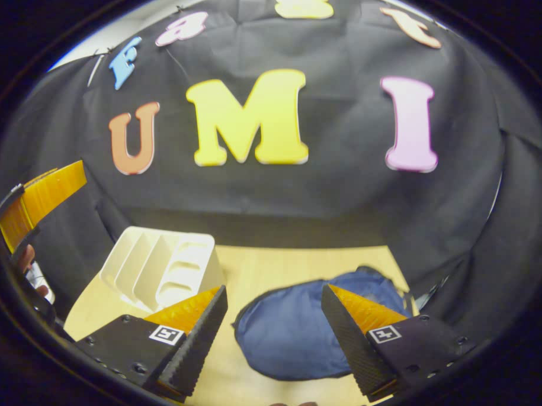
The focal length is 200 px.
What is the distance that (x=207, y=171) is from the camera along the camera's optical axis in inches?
23.62

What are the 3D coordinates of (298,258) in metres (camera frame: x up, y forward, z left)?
(-0.226, 0.672, -0.102)

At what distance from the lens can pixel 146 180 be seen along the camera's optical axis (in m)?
0.650

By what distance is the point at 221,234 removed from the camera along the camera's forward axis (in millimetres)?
698

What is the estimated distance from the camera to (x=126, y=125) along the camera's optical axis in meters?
0.570

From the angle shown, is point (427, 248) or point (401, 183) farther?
point (427, 248)

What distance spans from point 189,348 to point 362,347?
0.082 metres

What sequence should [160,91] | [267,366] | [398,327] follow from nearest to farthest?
[398,327] → [267,366] → [160,91]

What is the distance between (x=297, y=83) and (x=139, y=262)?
745mm

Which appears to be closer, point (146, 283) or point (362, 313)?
point (362, 313)

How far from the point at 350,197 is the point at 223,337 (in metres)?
0.567

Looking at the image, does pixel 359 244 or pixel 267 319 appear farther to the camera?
pixel 359 244

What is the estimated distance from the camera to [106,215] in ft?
2.574

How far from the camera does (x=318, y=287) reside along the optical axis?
48.0 cm

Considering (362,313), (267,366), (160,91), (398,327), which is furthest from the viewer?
(160,91)

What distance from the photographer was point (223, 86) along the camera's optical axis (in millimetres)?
475

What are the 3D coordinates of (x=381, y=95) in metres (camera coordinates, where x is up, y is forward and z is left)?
(0.340, 0.392, -0.294)

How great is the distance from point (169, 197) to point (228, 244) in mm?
310

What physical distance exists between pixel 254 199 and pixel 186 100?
44.0 cm

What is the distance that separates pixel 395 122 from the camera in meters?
0.413

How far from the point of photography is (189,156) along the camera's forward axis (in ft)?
1.933

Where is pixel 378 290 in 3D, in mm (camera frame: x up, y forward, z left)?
(-270, 438, -306)

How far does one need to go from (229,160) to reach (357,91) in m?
0.435
